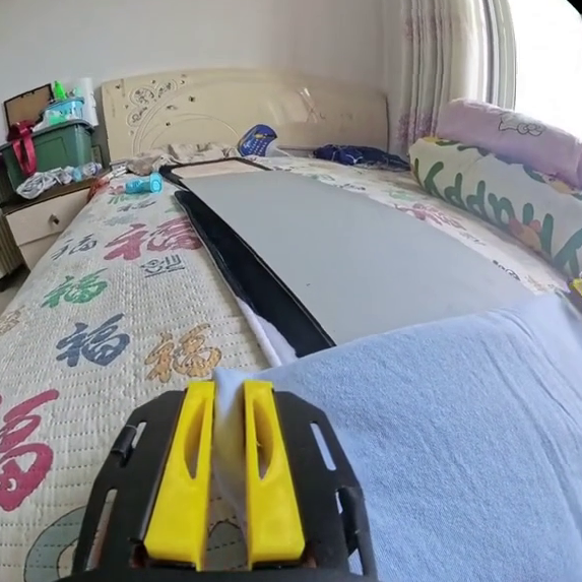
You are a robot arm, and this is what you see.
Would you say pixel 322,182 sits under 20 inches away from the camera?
no
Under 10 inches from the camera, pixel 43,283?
no
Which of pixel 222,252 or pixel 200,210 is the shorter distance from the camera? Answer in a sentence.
Checking pixel 222,252 against pixel 200,210, the one with less depth is pixel 222,252.
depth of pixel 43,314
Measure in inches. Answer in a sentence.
In this image, the depth of pixel 43,314 is roughly 12.7 inches.
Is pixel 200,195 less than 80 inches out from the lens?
yes
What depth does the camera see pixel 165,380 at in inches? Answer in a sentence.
The estimated depth of pixel 165,380 from the camera is 9.0 inches.
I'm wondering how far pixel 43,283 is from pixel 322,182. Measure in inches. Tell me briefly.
Straight-line distance, pixel 322,182 to pixel 43,283: 43.1 inches.
